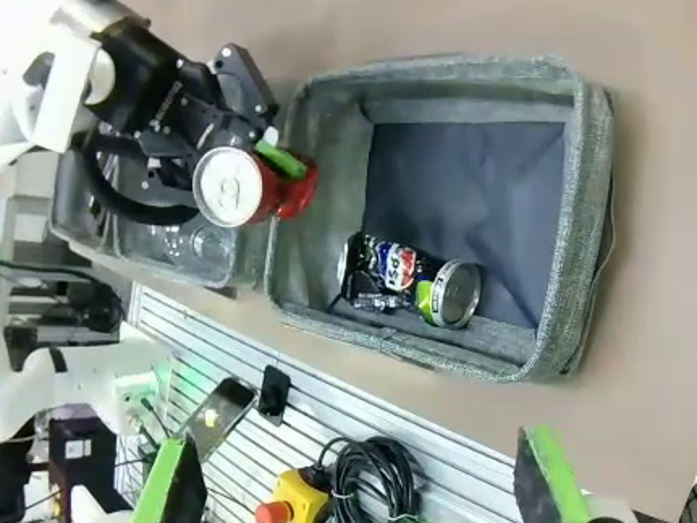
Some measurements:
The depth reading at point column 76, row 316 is 245 centimeters.
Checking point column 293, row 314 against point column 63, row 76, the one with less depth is point column 63, row 76.
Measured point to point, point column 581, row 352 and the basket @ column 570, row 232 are 10 centimeters apart.
